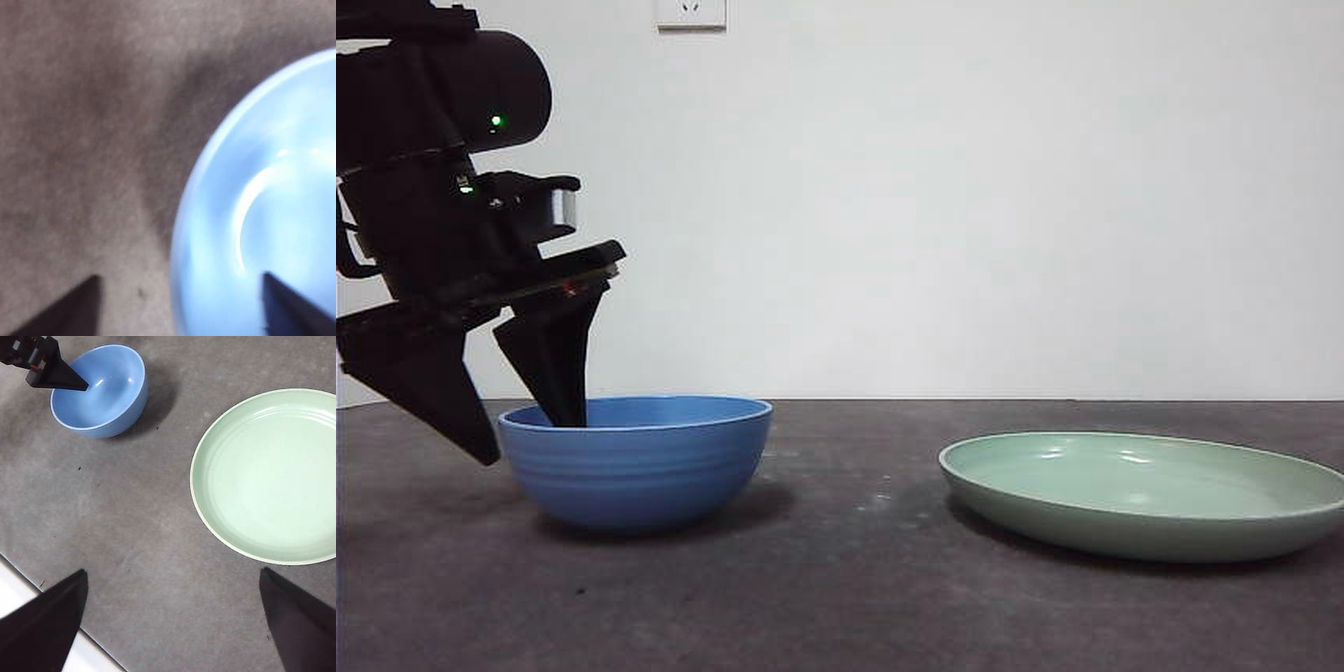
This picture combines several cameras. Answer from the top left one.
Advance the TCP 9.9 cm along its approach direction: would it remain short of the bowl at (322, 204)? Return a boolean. False
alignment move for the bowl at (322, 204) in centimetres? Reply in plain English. 6.0 cm right and 1.1 cm up, then it's aligned.
